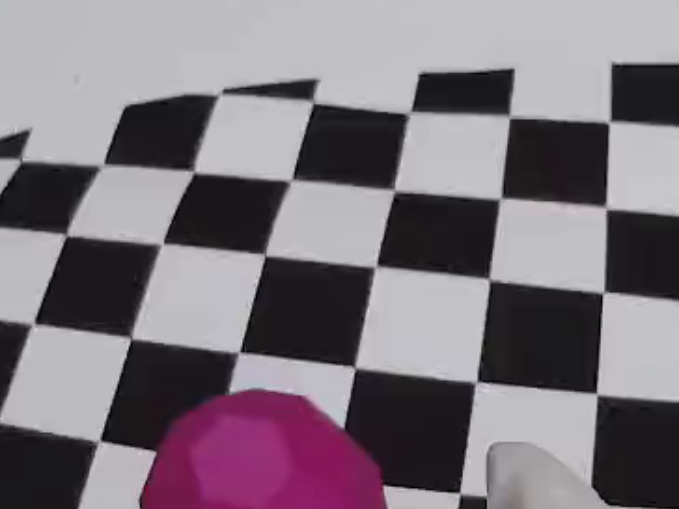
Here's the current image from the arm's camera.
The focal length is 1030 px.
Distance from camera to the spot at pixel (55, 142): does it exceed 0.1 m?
Yes

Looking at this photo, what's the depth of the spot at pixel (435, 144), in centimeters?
19.7 cm

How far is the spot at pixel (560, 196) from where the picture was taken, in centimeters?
18.6 cm

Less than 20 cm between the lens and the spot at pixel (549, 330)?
Yes

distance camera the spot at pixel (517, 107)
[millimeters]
201 mm

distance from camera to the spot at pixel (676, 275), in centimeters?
17.2 cm

